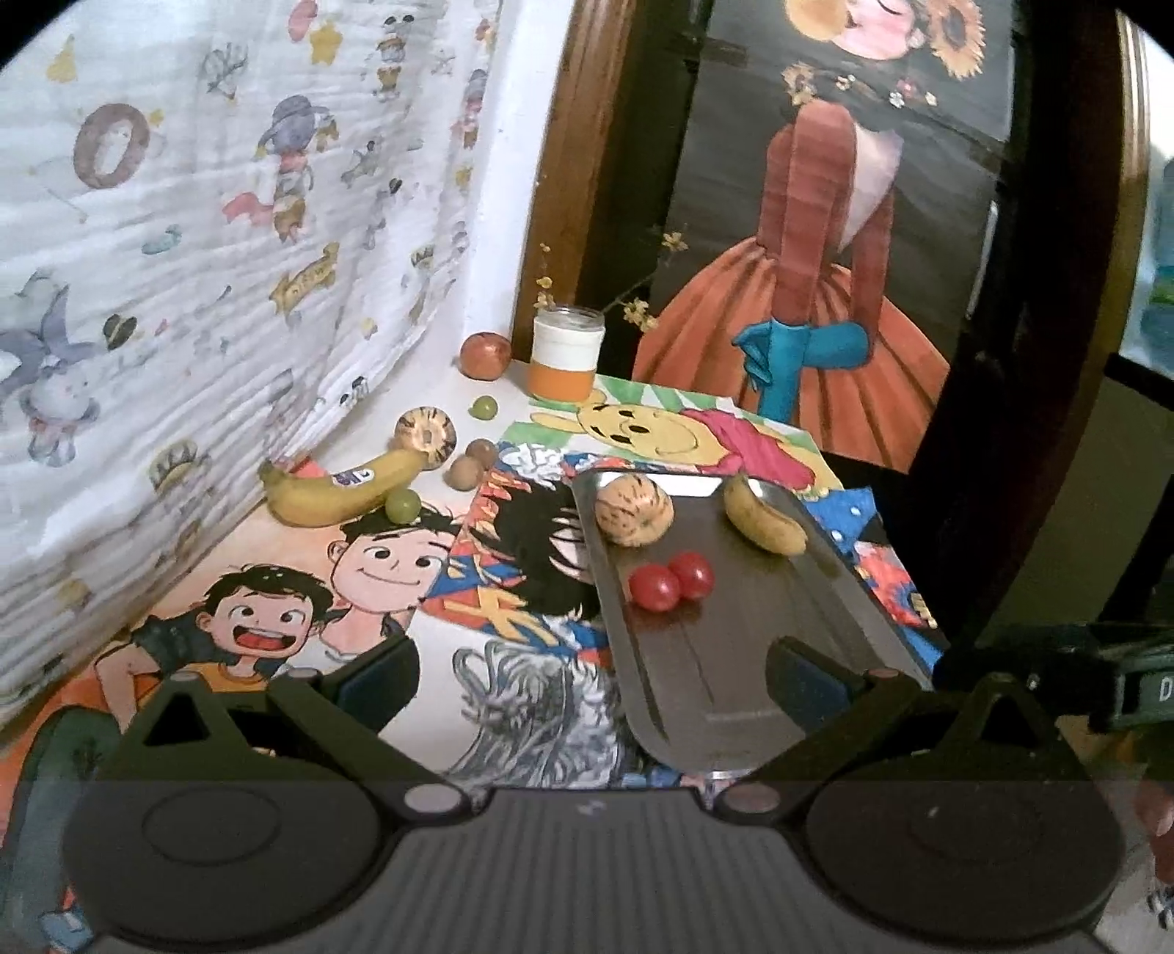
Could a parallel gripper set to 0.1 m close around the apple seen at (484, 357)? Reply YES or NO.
YES
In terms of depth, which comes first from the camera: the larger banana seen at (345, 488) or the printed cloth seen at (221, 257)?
the printed cloth
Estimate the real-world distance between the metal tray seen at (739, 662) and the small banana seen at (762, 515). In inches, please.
5.8 in
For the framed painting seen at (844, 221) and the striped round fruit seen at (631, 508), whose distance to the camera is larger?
the framed painting
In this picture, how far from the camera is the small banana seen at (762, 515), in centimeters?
41.5 cm
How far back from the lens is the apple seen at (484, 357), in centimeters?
64.5 cm
